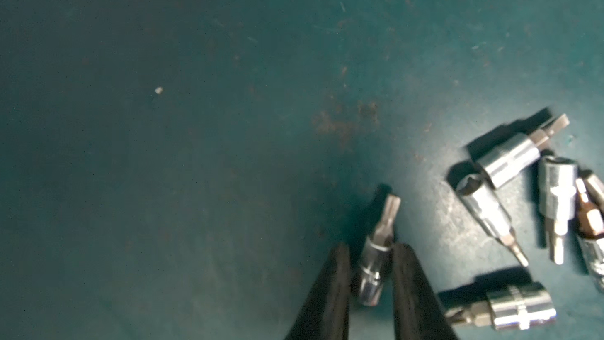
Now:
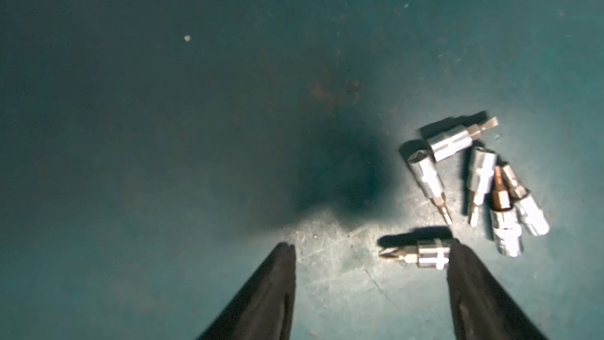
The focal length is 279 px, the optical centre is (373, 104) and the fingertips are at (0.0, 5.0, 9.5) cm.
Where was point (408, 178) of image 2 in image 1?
[461, 213]
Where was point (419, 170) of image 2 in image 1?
[475, 203]
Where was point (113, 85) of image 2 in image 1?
[81, 163]
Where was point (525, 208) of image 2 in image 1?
out of view
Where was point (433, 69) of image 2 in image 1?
[469, 66]
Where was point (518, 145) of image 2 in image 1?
[600, 145]
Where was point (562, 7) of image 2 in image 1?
out of view
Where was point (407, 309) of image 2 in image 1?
out of view
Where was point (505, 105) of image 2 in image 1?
[573, 95]
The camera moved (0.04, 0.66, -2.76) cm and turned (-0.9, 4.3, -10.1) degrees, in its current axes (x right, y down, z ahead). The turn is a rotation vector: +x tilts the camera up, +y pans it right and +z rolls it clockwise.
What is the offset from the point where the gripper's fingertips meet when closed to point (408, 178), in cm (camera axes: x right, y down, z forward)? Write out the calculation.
Match in image 1: (461, 213)
Lens distortion: small
Without the rotation = (461, 213) rotated by (0.9, -4.3, 10.1) degrees = (419, 218)
Shift in y = 218 - 178 = 40 px
Pixels from centre = 218 - 104 = 114 px
Depth = (focal length × move down - pixels from centre × move ahead) / shift = (279 × 0.66 - 114 × (-2.76)) / 40 = (184.14 - (-314.64)) / 40 = 498.78 / 40 = 12.5 cm
Right of the camera ≈ 1.6 cm
Down from the camera ≈ 3.1 cm
Offset = (right, down, depth) - fingertips = (1.6, 3.1, 12.5) - (0.0, 5.0, 9.5) = (1.6, -1.9, 3.0) cm
Would closing now pinch that exact spot? no
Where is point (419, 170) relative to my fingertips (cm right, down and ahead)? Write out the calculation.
Match in image 1: (475, 203)
Lens distortion: small
Without the rotation = (475, 203) rotated by (0.9, -4.3, 10.1) degrees = (434, 210)
Shift in y = 210 - 170 = 40 px
Pixels from centre = 210 - 104 = 106 px
Depth = (focal length × move down - pixels from centre × move ahead) / shift = (279 × 0.66 - 106 × (-2.76)) / 40 = (184.14 - (-292.56)) / 40 = 476.7 / 40 = 11.9 cm
Right of the camera ≈ 2.0 cm
Down from the camera ≈ 2.6 cm
Offset = (right, down, depth) - fingertips = (2.0, 2.6, 11.9) - (0.0, 5.0, 9.5) = (2.0, -2.4, 2.4) cm
Would closing now pinch that exact spot? no
